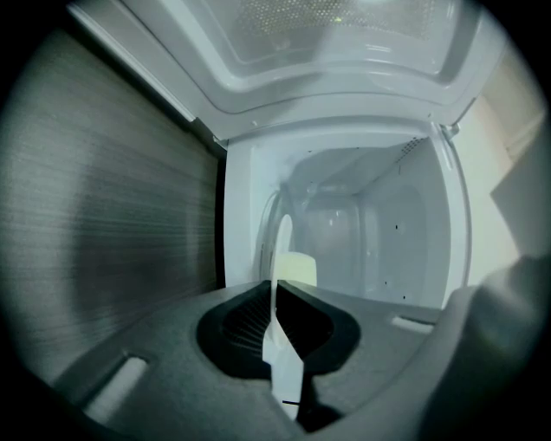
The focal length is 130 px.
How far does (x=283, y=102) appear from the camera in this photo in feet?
0.251

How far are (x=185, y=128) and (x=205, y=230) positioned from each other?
0.100 metres

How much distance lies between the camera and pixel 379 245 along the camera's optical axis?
23.3 cm

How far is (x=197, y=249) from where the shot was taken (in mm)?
112

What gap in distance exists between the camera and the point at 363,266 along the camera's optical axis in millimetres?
281

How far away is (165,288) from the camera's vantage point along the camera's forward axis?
0.077 meters

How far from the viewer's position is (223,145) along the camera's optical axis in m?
0.120

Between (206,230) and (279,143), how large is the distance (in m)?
0.113

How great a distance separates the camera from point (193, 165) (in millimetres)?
107

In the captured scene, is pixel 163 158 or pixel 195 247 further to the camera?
pixel 195 247

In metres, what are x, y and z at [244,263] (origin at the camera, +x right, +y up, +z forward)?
(-0.029, -0.041, 0.117)

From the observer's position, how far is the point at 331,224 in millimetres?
329

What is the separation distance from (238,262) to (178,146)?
119mm

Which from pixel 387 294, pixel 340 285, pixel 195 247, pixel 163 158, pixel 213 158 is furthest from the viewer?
pixel 340 285

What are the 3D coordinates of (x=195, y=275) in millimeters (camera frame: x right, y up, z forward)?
(-75, -52, 107)

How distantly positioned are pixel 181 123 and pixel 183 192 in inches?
2.48

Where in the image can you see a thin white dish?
(281, 367)

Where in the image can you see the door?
(336, 86)

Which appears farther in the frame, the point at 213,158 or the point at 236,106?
the point at 213,158
